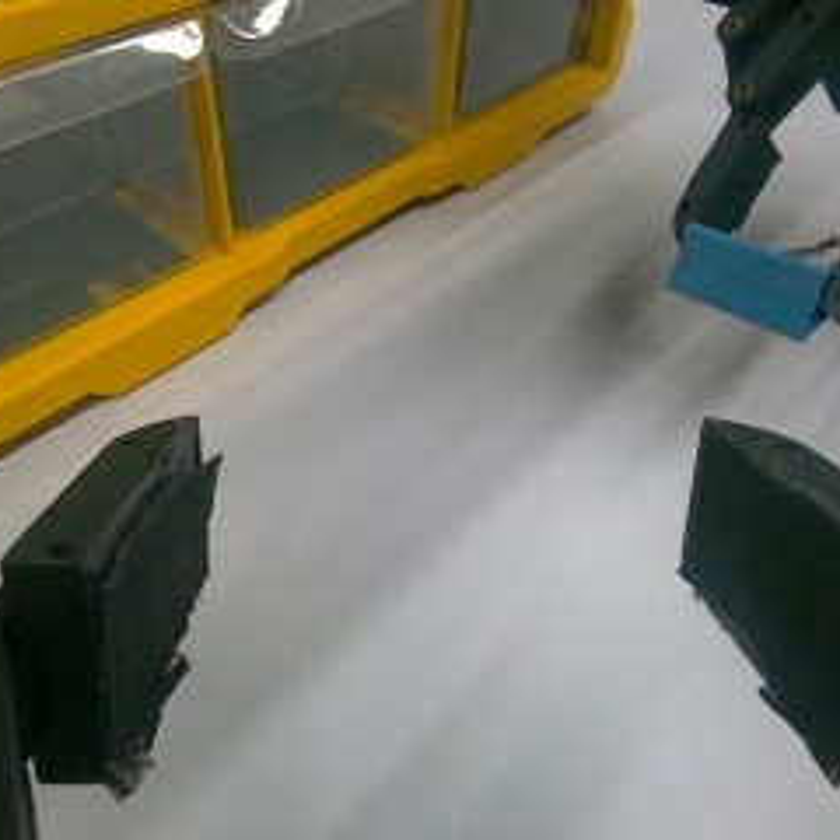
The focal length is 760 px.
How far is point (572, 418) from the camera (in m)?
0.257
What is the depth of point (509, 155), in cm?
36.2
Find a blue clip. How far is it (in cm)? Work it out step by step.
Location: (743, 278)
Edge pixels: (678, 259), (821, 308)
Apparent size = √((821 - 678)² + (308 - 259)²) = 151 px
Real size ≈ 4.0 cm
Distance = focal length · real size / apparent size = 760 · 4.0 / 151 = 20.1 cm
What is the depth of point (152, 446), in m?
0.095
